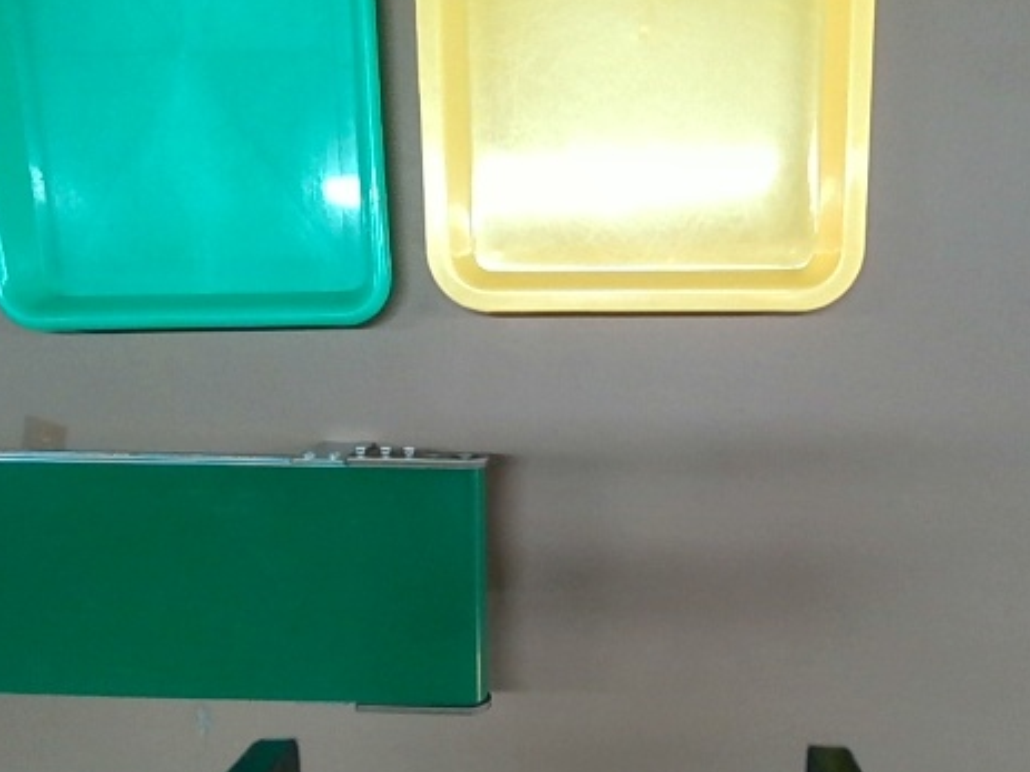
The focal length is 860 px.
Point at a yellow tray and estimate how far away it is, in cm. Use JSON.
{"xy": [644, 87], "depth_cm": 52.4}
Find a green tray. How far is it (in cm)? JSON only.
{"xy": [170, 72], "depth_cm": 52.9}
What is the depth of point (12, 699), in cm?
60.8
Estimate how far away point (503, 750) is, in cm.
60.6
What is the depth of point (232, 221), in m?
0.54
